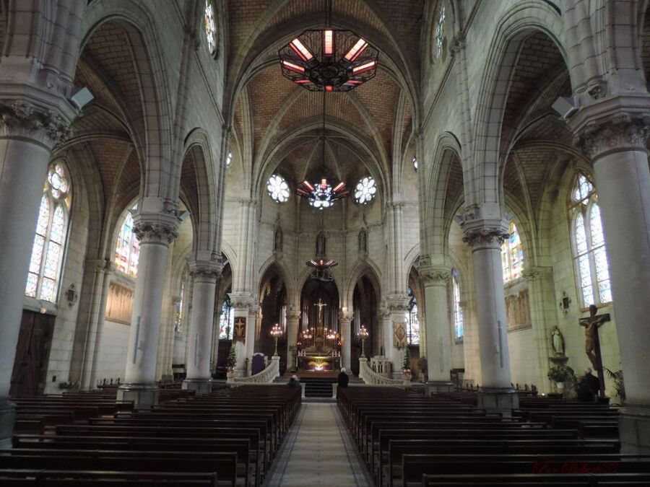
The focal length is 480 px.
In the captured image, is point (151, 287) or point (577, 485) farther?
point (151, 287)

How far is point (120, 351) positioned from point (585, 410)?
20071mm

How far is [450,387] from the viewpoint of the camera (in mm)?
17859

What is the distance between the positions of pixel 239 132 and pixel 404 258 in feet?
41.7

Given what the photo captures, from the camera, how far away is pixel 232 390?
16516 mm

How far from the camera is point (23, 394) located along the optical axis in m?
16.5

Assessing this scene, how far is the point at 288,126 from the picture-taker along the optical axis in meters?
31.0

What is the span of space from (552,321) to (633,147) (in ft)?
51.4

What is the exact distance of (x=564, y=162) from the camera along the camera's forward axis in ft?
66.6

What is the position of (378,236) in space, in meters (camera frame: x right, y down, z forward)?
(3.78, -0.51, 33.91)

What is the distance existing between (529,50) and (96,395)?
15.1 m

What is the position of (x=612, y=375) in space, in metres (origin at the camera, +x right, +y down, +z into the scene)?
(9.67, 4.44, 15.98)

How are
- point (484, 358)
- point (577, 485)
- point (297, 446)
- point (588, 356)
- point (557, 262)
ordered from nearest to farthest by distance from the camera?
point (577, 485) → point (297, 446) → point (484, 358) → point (588, 356) → point (557, 262)

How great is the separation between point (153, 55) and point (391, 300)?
2001 centimetres

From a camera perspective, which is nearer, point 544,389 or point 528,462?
point 528,462

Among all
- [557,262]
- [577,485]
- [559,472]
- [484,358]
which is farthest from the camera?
[557,262]

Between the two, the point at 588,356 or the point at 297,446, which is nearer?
the point at 297,446

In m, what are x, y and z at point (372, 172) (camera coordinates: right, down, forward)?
(3.23, -4.83, 32.47)

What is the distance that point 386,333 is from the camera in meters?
29.1

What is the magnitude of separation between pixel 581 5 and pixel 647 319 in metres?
5.17

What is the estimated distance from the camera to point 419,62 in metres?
21.6

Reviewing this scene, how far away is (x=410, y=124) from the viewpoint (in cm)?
2803

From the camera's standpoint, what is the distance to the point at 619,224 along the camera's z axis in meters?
6.84
